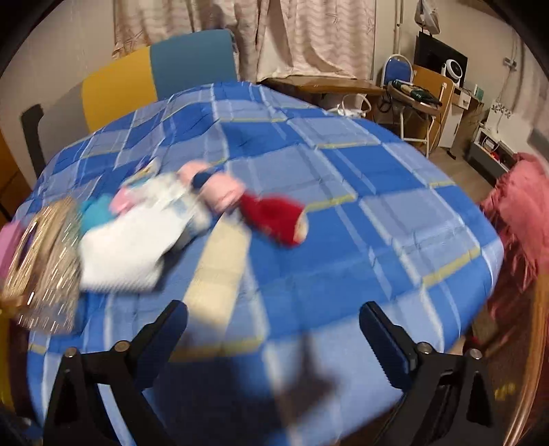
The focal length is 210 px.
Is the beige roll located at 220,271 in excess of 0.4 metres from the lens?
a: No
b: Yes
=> a: No
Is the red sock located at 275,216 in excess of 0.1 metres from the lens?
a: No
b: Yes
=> b: Yes
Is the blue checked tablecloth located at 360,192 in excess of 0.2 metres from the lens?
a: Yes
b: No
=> a: Yes
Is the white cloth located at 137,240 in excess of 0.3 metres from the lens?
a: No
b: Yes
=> a: No
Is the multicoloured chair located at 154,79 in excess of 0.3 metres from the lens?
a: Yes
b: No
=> a: Yes
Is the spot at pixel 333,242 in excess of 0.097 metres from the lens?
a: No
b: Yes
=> b: Yes
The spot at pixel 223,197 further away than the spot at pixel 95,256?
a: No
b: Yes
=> b: Yes
